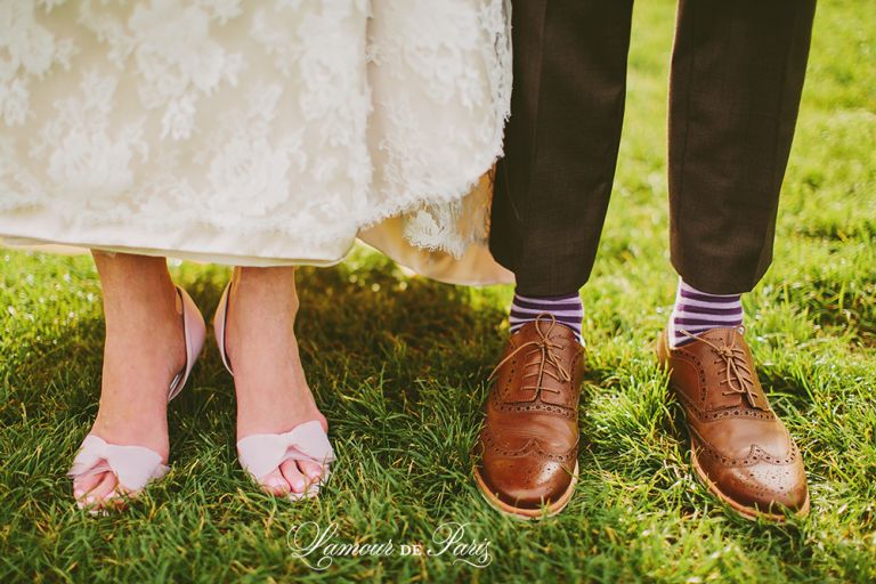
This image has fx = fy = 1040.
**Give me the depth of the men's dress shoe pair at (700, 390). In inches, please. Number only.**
43.6

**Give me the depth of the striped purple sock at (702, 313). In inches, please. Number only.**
45.2

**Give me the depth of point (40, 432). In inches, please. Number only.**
43.3

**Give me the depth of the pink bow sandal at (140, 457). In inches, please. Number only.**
41.4

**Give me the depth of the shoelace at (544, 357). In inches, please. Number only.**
44.2

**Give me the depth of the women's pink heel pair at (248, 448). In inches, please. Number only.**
42.2

